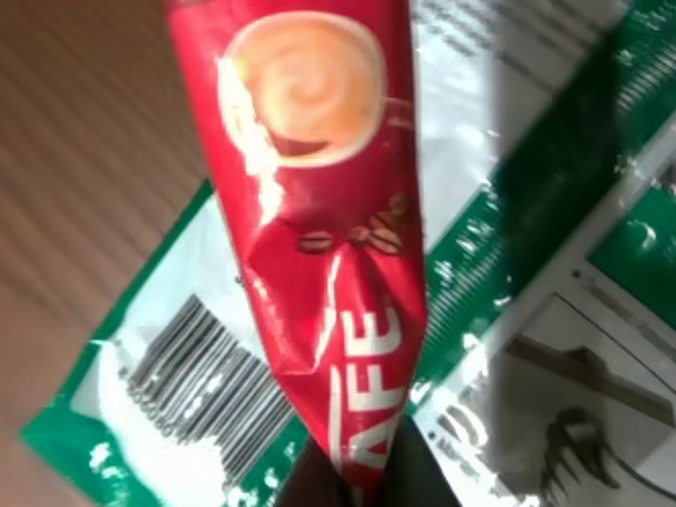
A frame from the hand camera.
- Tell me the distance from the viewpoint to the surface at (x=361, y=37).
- The surface at (x=361, y=37) sits about 66 mm away.
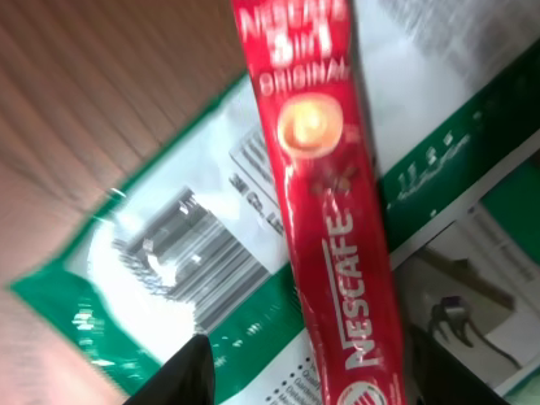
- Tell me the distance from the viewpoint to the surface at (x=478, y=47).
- The surface at (x=478, y=47) sits about 118 mm away.
